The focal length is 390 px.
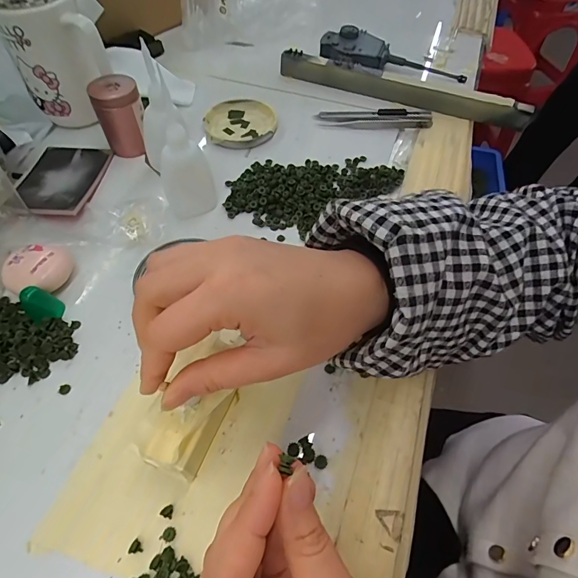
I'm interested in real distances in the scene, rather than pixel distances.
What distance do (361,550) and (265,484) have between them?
0.11 metres

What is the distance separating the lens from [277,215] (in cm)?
35.7

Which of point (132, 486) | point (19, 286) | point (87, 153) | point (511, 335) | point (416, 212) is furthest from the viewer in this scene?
point (87, 153)

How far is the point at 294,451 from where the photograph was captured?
245 millimetres

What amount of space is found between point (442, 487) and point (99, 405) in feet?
0.96

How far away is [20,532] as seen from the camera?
0.725 feet

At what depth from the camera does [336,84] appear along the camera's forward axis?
0.49 m

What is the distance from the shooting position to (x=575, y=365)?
0.44 metres

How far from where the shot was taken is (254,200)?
363mm

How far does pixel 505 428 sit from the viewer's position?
0.39 metres

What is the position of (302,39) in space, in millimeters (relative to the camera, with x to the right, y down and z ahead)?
(21, -384, 599)

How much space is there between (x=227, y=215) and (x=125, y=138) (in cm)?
14.3

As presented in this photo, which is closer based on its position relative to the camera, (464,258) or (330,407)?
(464,258)

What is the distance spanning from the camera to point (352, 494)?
0.23 m

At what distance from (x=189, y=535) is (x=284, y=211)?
0.840ft

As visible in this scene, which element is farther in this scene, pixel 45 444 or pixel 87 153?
pixel 87 153

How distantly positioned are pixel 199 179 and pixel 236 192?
0.04 metres

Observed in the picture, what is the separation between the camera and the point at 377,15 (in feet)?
3.40

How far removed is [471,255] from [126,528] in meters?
0.25

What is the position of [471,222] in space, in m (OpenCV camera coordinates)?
(0.106, -0.038, 0.227)

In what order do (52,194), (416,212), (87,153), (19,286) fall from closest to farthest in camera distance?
(416,212) → (19,286) → (52,194) → (87,153)

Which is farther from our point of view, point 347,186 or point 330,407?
point 347,186

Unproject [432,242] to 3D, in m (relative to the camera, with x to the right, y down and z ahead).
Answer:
(0.072, -0.023, 0.194)
